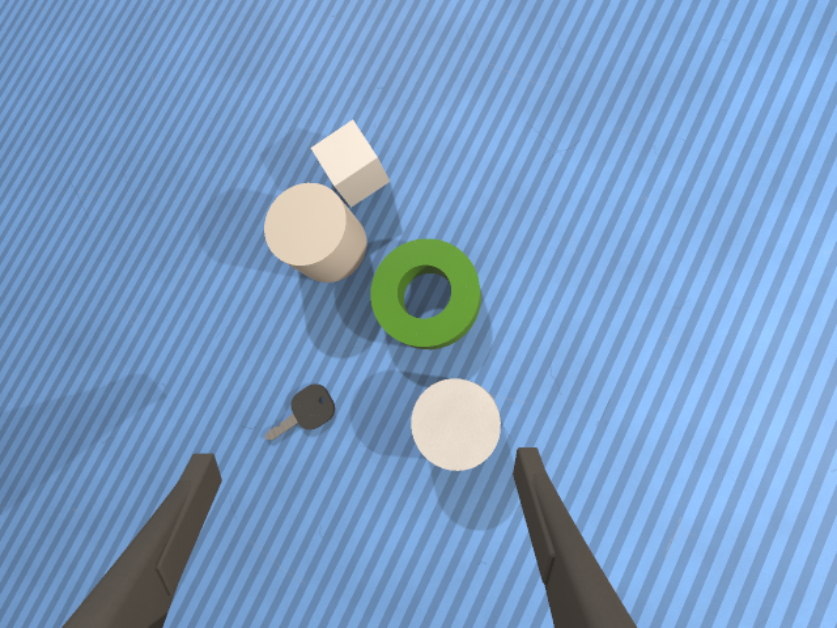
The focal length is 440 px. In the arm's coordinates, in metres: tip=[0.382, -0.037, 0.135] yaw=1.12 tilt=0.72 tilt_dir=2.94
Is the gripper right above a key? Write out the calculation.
Key: pixel (306, 411)
Going straight down, the gripper lands at: (425, 430)
Error right in the image: about -0.079 m
Error up in the image: about 0.009 m
Image right, in the arm's axes = (cos(yaw), sin(yaw)) = (cos(1.12), sin(1.12)) = (0.436, 0.900)
Image up, in the arm's axes = (-sin(yaw), cos(yaw)) = (-0.900, 0.436)
Move = error right * image right + error up * image up = -0.079 * (0.436, 0.900) + 0.009 * (-0.900, 0.436) = (-0.043, -0.067) m
New position = tip + move = (0.382, -0.037) + (-0.043, -0.067) = (0.339, -0.104) m
Distance to move = sqrt((-0.043)^2 + (-0.067)^2) = 0.080 m
Lined up (within 0.02 m)? 0.080 >= 0.02, so no
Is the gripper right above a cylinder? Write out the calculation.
Cylinder: pixel (455, 424)
Going straight down, the gripper lands at: (425, 430)
Error right in the image: about 0.016 m
Error up in the image: about 0.003 m
Image right, in the arm's axes = (cos(yaw), sin(yaw)) = (cos(1.12), sin(1.12)) = (0.436, 0.900)
Image up, in the arm's axes = (-sin(yaw), cos(yaw)) = (-0.900, 0.436)
Move = error right * image right + error up * image up = 0.016 * (0.436, 0.900) + 0.003 * (-0.900, 0.436) = (0.004, 0.016) m
New position = tip + move = (0.382, -0.037) + (0.004, 0.016) = (0.386, -0.021) m
Distance to move = sqrt(0.004^2 + 0.016^2) = 0.016 m
Lined up (within 0.02 m)? 0.016 < 0.02, so yes
